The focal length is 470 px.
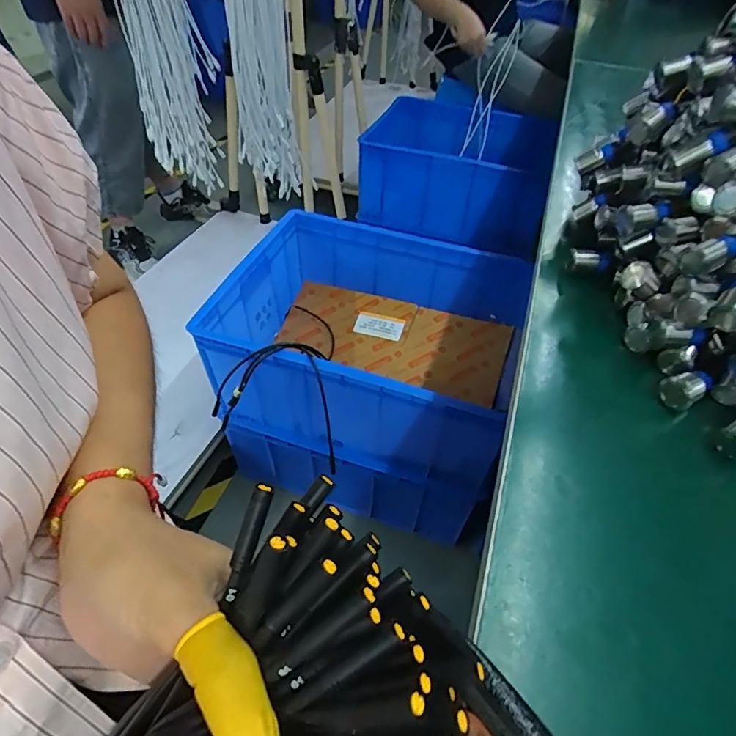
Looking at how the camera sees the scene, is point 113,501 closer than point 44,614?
Yes

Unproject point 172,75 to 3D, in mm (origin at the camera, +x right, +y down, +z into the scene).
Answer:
(-429, -641, 1035)

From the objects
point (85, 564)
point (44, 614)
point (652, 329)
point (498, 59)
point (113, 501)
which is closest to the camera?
point (85, 564)

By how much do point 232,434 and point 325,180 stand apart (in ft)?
2.622

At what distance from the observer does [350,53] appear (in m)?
1.392

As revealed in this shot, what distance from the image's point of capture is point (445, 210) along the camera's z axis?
1.262m

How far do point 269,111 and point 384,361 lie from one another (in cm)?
58.0

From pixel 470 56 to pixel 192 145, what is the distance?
84.4 centimetres

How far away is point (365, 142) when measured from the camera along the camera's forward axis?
1.197 m

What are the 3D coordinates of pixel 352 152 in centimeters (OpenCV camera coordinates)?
(-5.2, -71.0, 155.5)

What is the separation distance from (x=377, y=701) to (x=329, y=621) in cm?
3.1

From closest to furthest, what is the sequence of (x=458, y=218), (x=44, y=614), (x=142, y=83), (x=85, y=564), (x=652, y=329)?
(x=85, y=564)
(x=44, y=614)
(x=652, y=329)
(x=142, y=83)
(x=458, y=218)

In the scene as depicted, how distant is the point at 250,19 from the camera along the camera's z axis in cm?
85.5

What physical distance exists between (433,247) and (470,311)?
0.151m

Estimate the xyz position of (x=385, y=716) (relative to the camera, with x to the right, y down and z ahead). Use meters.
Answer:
(0.006, 0.118, 0.159)

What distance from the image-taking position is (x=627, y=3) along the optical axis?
1.335m

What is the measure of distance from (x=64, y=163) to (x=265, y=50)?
0.817m

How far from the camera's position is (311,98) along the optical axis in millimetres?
1170

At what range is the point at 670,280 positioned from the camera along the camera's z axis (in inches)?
13.05

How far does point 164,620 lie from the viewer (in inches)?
6.72

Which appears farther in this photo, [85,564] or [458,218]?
[458,218]

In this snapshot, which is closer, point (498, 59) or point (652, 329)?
point (652, 329)

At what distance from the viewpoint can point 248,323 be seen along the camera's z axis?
905 millimetres
